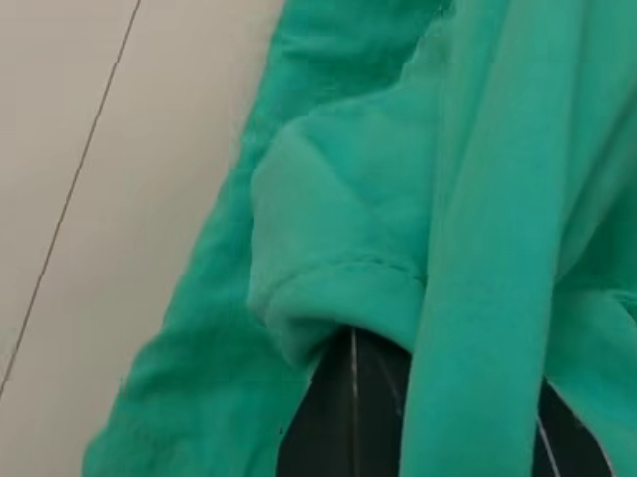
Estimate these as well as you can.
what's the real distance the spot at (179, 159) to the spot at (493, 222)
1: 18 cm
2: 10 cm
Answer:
1: 18 cm
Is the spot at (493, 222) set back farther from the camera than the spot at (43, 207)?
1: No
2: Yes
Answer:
1: No
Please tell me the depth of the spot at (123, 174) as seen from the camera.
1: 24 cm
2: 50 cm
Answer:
1: 24 cm
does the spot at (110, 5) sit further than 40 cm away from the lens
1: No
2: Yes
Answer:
1: No
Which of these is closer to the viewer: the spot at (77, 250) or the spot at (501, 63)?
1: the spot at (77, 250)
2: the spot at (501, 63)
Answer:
2: the spot at (501, 63)
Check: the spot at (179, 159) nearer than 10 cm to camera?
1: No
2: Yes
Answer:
1: No
